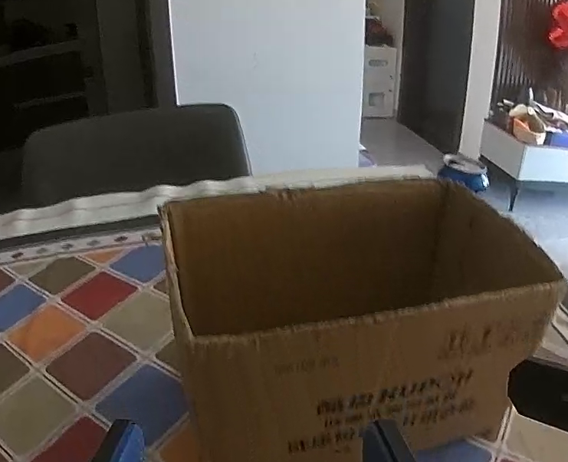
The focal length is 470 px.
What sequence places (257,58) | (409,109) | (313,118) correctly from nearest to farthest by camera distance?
1. (257,58)
2. (313,118)
3. (409,109)

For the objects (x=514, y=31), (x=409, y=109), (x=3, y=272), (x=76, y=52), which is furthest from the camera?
(x=409, y=109)

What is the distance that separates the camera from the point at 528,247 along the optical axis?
28.8 cm

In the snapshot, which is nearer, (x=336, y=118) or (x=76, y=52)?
(x=336, y=118)

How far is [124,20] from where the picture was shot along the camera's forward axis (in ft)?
4.51

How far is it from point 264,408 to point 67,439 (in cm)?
19.1

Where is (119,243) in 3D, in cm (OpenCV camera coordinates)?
(-20.8, 1.2, 57.3)

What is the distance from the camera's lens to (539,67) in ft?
7.71

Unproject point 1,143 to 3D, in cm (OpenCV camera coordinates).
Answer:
(-203.6, -71.6, 297.9)

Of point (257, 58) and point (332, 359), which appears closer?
point (332, 359)

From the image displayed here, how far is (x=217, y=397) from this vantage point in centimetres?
21.8

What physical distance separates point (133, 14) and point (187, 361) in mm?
1443

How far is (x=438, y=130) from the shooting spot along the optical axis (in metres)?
3.29

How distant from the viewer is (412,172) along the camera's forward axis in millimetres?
787

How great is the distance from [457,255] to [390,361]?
0.550ft

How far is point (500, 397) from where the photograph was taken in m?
0.29

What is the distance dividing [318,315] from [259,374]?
0.19m

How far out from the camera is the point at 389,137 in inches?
129.19

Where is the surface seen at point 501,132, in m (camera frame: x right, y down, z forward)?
(1.155, -0.558, 2.299)

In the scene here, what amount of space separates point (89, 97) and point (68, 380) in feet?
4.75

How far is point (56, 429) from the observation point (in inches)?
12.58

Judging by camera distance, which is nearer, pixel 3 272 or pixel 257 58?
pixel 3 272

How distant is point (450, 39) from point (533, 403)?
131.96 inches
